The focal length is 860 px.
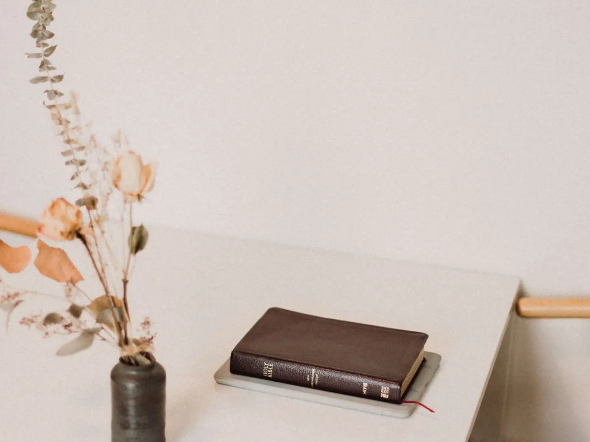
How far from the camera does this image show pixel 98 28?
1722 mm

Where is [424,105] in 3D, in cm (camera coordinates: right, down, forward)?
(23, -21, 159)

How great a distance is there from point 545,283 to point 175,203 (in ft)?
2.45

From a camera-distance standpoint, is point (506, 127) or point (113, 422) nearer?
point (113, 422)

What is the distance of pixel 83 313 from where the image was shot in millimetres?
1381

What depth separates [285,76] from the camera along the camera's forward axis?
164 centimetres

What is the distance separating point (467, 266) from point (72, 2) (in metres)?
0.94

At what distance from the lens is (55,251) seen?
95 cm

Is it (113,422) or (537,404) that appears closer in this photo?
(113,422)

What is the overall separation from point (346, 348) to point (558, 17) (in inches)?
26.8

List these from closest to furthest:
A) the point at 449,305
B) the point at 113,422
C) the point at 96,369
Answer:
the point at 113,422 < the point at 96,369 < the point at 449,305

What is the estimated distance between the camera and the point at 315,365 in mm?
1193

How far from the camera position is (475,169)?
5.23ft

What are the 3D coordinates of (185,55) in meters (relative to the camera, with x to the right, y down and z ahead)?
(-0.21, -0.32, 1.69)

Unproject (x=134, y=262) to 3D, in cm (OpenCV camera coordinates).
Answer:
(-28, 7, 149)

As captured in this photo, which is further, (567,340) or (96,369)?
(567,340)

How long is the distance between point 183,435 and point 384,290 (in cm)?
56

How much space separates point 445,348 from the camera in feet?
4.42

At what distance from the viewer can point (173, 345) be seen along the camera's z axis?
52.2 inches

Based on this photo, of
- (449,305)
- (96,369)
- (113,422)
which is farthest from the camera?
(449,305)

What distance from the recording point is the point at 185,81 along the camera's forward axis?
5.58 ft

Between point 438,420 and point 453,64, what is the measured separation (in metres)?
0.68

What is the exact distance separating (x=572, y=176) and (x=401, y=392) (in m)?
0.61
